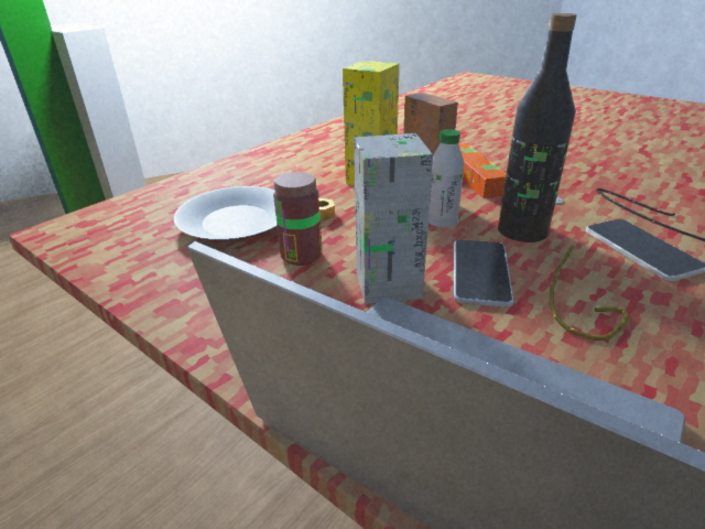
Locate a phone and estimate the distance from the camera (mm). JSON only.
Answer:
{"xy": [647, 249], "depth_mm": 692}

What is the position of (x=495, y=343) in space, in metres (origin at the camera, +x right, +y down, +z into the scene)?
(0.154, 0.085, 0.530)

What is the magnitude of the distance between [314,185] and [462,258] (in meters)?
0.227

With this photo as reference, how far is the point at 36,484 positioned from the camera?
1.150m

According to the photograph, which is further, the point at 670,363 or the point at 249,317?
the point at 670,363

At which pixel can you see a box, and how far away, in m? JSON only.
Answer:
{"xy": [391, 215], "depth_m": 0.549}

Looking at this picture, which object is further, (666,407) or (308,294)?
(666,407)

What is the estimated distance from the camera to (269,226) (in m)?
0.758

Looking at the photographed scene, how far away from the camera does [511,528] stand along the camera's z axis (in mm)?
298

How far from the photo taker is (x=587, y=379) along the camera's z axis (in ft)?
1.585

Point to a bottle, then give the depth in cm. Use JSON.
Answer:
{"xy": [446, 180], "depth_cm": 73.4}

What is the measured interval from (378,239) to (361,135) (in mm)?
357

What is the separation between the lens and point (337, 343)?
28.7 centimetres

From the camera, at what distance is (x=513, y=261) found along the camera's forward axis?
68.8 cm

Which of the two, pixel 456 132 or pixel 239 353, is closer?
pixel 239 353

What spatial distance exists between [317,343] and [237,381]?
0.782 ft

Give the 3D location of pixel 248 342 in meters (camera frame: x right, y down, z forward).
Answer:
(-0.077, 0.058, 0.364)

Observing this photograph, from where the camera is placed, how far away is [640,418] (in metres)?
0.443

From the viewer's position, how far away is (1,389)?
140.5 cm

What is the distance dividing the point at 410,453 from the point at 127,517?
3.363 ft
